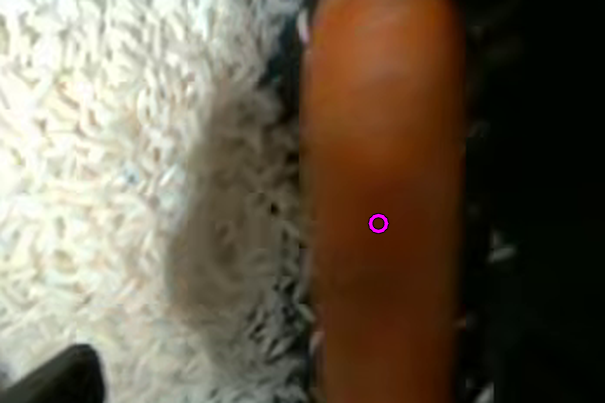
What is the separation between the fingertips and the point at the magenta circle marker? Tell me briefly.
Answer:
It measures 1.1 in.
